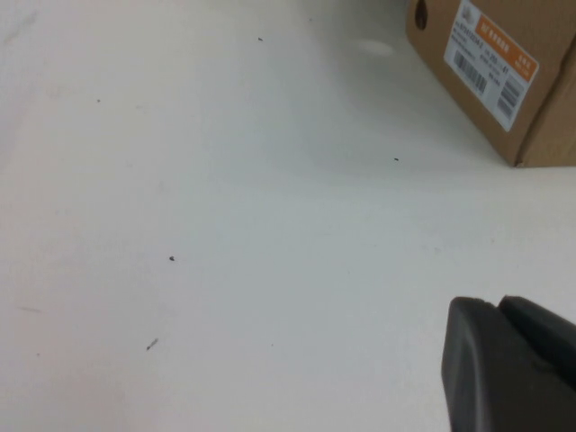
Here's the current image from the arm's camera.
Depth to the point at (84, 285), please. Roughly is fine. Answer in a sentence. It's 26 centimetres away.
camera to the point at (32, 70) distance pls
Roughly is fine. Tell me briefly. Close to 39 centimetres.
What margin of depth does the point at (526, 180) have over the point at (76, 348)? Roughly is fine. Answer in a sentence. That's about 12 centimetres.
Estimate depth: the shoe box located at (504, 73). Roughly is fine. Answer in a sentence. That's 36 centimetres.
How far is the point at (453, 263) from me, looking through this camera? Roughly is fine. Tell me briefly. About 30 centimetres.
